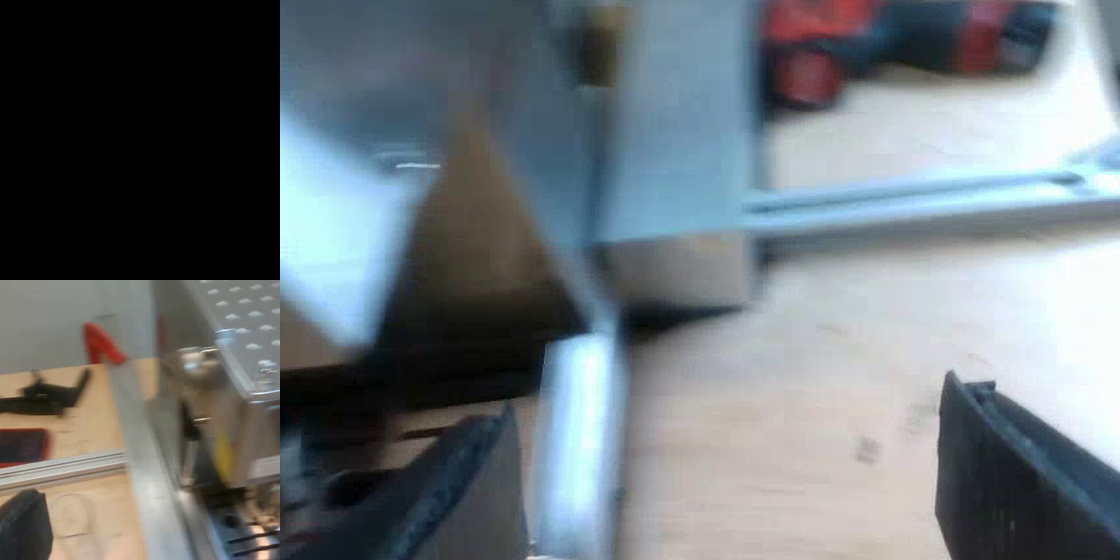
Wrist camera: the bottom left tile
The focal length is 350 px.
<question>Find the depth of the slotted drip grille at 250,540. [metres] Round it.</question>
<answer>0.41 m.</answer>
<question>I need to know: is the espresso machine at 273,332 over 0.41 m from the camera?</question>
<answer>No.</answer>
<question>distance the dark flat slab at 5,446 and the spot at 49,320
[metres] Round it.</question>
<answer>0.26 m.</answer>
